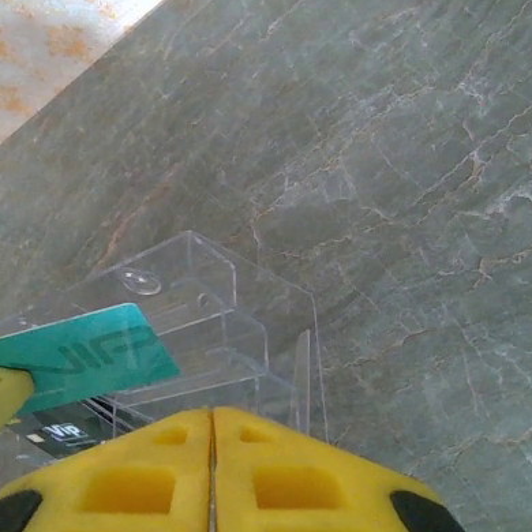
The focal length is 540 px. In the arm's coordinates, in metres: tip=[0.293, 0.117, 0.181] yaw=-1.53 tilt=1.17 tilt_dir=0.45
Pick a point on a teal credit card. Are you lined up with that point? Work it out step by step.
Teal credit card: pixel (102, 352)
Where the gripper would land if lowered straight down: (523, 499)
Gap right in the picture: about -0.097 m
Gap up in the picture: about 0.049 m
Picture right, in the arm's axes = (cos(yaw), sin(yaw)) = (cos(-1.53), sin(-1.53)) = (0.041, -0.999)
Picture up, in the arm's axes = (-sin(yaw), cos(yaw)) = (0.999, 0.041)
Move = gap right * picture right + gap up * picture up = -0.097 * (0.041, -0.999) + 0.049 * (0.999, 0.041) = (0.045, 0.099) m
Goal = tip + move = (0.293, 0.117) + (0.045, 0.099) = (0.338, 0.216) m
Distance to move = sqrt(0.045^2 + 0.099^2) = 0.109 m
Lined up (within 0.02 m)? 0.109 >= 0.02, so no
